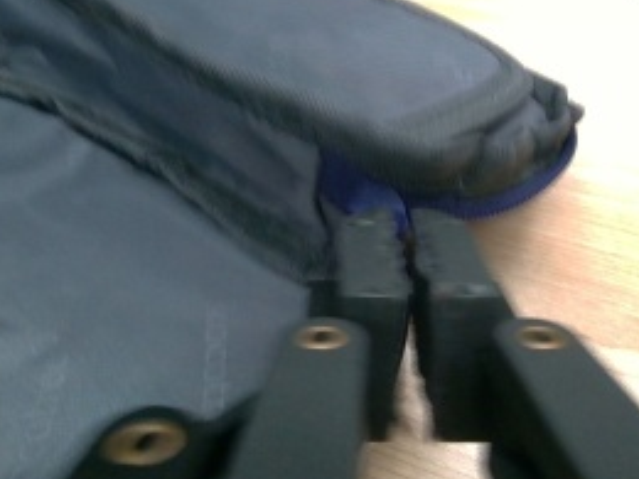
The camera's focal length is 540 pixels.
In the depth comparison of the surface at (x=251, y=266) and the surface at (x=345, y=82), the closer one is the surface at (x=345, y=82).
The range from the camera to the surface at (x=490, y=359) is 7.0cm.
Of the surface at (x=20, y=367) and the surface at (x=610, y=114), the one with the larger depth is the surface at (x=610, y=114).
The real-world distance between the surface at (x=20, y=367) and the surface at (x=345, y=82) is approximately 10.7cm.
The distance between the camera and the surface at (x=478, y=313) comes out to 7.4cm.
